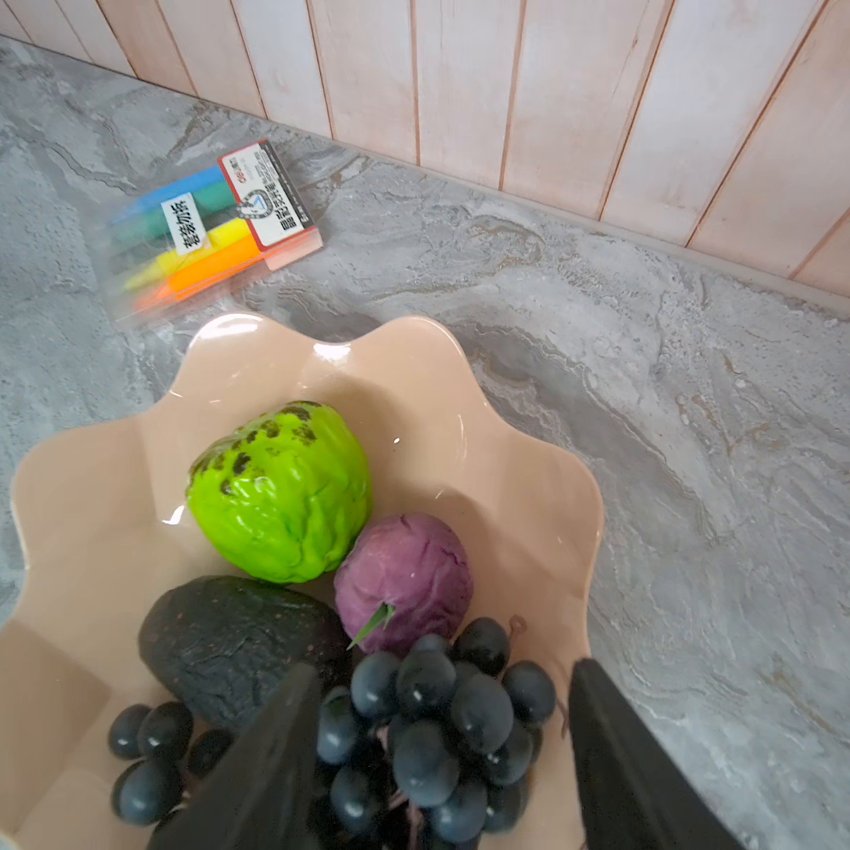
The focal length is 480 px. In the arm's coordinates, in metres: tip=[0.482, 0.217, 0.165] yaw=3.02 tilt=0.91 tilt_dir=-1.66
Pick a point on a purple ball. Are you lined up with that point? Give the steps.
Purple ball: at (404, 568)
Going straight down, the gripper lands at: (443, 676)
Error right in the picture ≈ -0.016 m
Error up in the picture ≈ 0.034 m
Picture right, in the arm's axes = (cos(yaw), sin(yaw)) = (cos(3.02), sin(3.02)) = (-0.993, 0.121)
Picture up, in the arm's axes = (-sin(yaw), cos(yaw)) = (-0.121, -0.993)
Move = error right × picture right + error up × picture up = -0.016 × (-0.993, 0.121) + 0.034 × (-0.121, -0.993) = (0.012, -0.036) m
Goal = tip + move = (0.482, 0.217) + (0.012, -0.036) = (0.494, 0.181) m
Distance to move = √(0.012² + (-0.036)²) = 0.038 m
Lined up (within 0.02 m)? 0.038 ≥ 0.02, so no
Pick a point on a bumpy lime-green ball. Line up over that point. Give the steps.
Bumpy lime-green ball: at (281, 491)
Going straight down, the gripper lands at: (443, 676)
Error right in the picture ≈ -0.061 m
Error up in the picture ≈ 0.059 m
Picture right, in the arm's axes = (cos(yaw), sin(yaw)) = (cos(3.02), sin(3.02)) = (-0.993, 0.121)
Picture up, in the arm's axes = (-sin(yaw), cos(yaw)) = (-0.121, -0.993)
Move = error right × picture right + error up × picture up = -0.061 × (-0.993, 0.121) + 0.059 × (-0.121, -0.993) = (0.053, -0.066) m
Goal = tip + move = (0.482, 0.217) + (0.053, -0.066) = (0.535, 0.151) m
Distance to move = √(0.053² + (-0.066)²) = 0.085 m
Lined up to begin with (within 0.02 m)? 0.085 ≥ 0.02, so no
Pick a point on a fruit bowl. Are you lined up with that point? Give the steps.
Fruit bowl: at (16, 766)
Going straight down, the gripper lands at: (443, 676)
Error right in the picture ≈ -0.158 m
Error up in the picture ≈ -0.027 m
Picture right, in the arm's axes = (cos(yaw), sin(yaw)) = (cos(3.02), sin(3.02)) = (-0.993, 0.121)
Picture up, in the arm's axes = (-sin(yaw), cos(yaw)) = (-0.121, -0.993)
Move = error right × picture right + error up × picture up = -0.158 × (-0.993, 0.121) + (-0.027) × (-0.121, -0.993) = (0.160, 0.008) m
Goal = tip + move = (0.482, 0.217) + (0.160, 0.008) = (0.642, 0.225) m
Distance to move = √(0.160² + 0.008²) = 0.160 m
Lined up (within 0.02 m)? 0.160 ≥ 0.02, so no
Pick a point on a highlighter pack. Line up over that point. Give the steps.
Highlighter pack: at (224, 225)
Going straight down, the gripper lands at: (443, 676)
Error right in the picture ≈ -0.141 m
Error up in the picture ≈ 0.245 m
Picture right, in the arm's axes = (cos(yaw), sin(yaw)) = (cos(3.02), sin(3.02)) = (-0.993, 0.121)
Picture up, in the arm's axes = (-sin(yaw), cos(yaw)) = (-0.121, -0.993)
Move = error right × picture right + error up × picture up = -0.141 × (-0.993, 0.121) + 0.245 × (-0.121, -0.993) = (0.110, -0.260) m
Goal = tip + move = (0.482, 0.217) + (0.110, -0.260) = (0.592, -0.043) m
Distance to move = √(0.110² + (-0.260)²) = 0.282 m
Lined up to begin with (within 0.02 m)? 0.282 ≥ 0.02, so no
